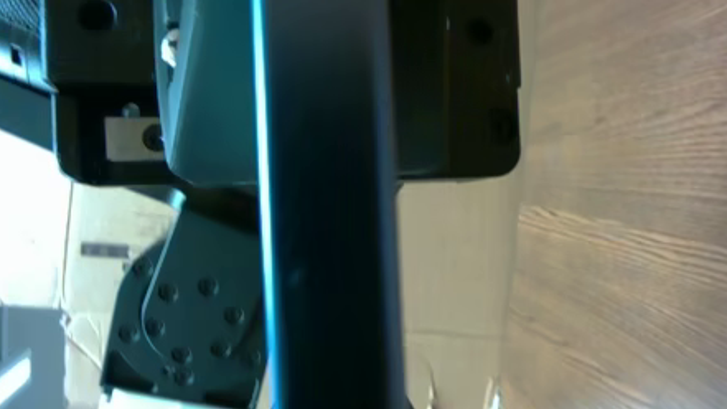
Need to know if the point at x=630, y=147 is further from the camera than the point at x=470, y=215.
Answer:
No.
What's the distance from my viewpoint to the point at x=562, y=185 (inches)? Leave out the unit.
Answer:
26.2
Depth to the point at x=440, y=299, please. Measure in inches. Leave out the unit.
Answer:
34.3
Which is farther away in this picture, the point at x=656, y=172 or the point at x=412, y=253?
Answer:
point at x=412, y=253
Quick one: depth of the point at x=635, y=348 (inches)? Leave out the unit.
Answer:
20.2
